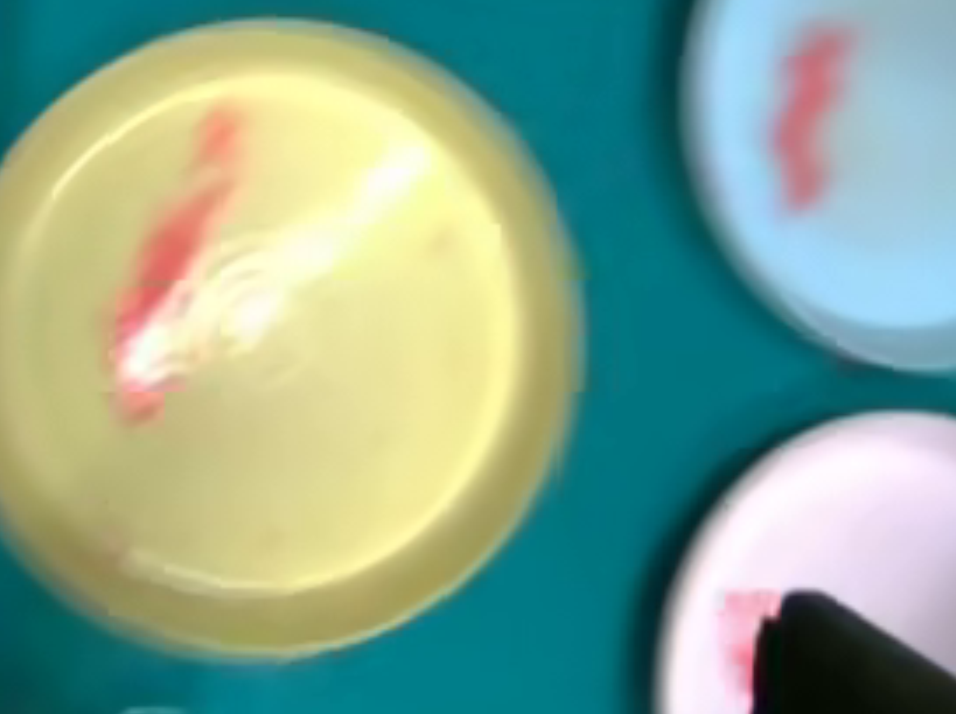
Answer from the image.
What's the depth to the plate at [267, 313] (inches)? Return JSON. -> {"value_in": 14.1}
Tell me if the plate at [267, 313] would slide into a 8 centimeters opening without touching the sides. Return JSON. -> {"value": false}
